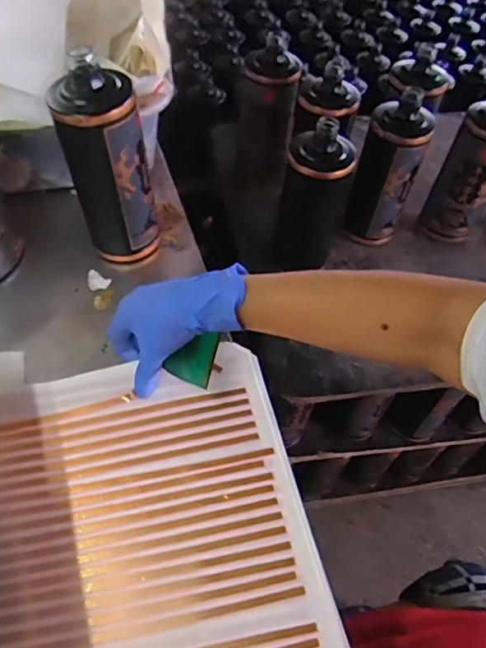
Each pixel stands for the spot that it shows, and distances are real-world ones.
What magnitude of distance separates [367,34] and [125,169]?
1.051 metres

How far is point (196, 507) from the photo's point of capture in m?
0.398

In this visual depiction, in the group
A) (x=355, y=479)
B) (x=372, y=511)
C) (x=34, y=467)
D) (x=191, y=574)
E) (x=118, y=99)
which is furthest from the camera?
(x=372, y=511)

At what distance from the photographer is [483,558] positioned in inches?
38.41

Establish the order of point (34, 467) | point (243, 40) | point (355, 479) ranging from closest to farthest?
1. point (34, 467)
2. point (355, 479)
3. point (243, 40)

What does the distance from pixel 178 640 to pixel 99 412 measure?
208 millimetres

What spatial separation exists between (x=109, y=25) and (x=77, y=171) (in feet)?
1.084

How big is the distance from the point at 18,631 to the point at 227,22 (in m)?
1.357

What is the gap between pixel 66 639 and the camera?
0.330 meters

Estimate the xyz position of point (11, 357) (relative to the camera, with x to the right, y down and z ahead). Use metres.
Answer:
(-0.232, 0.036, 0.489)

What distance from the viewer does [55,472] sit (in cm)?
41.4

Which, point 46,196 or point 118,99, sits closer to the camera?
point 118,99

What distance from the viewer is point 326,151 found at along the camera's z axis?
23.78 inches

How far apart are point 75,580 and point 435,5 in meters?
1.630

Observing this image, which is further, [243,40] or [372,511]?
[243,40]

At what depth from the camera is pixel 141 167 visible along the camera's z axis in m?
0.518

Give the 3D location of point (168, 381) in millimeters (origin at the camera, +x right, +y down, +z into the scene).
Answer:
(-71, 57, 469)

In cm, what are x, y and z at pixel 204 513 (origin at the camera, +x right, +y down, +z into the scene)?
(-3.3, 15.9, 39.5)

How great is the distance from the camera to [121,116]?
0.474 m

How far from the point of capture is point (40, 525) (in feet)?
1.257

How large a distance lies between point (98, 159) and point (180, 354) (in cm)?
20.0

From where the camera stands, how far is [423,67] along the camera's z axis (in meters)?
0.741

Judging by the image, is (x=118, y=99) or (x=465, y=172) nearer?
(x=118, y=99)
